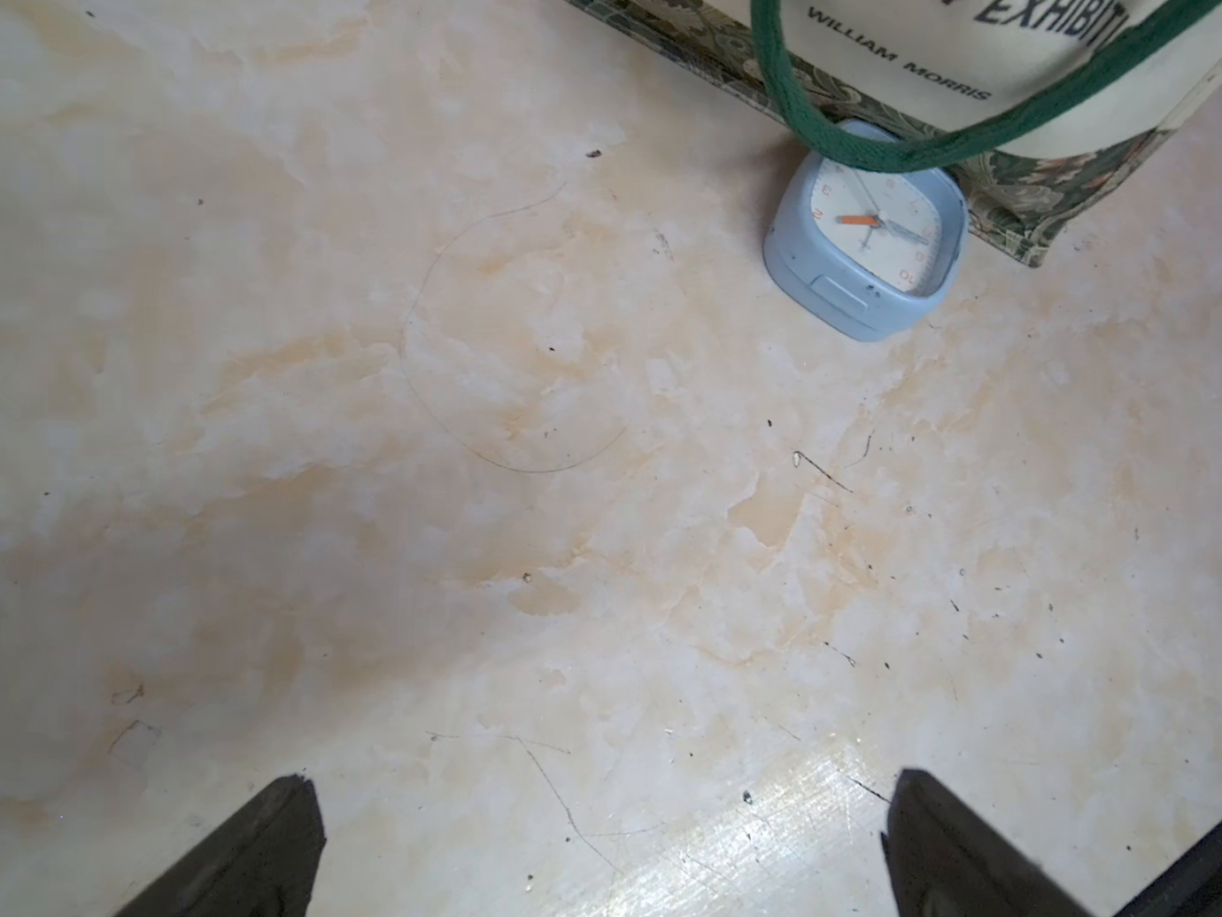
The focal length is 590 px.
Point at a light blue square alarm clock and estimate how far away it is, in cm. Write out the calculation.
Pixel: (867, 233)
Edge pixels: (780, 206), (954, 277)
Apparent size = √((954 - 780)² + (277 - 206)²) = 188 px
Real size ≈ 9.3 cm
Distance from the camera = focal length × real size / apparent size = 590 × 9.3 / 188 = 29.2 cm
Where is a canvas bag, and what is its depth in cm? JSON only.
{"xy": [920, 48], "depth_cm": 24.4}
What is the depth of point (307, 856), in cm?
10.0
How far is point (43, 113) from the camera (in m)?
0.24
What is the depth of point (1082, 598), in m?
0.31
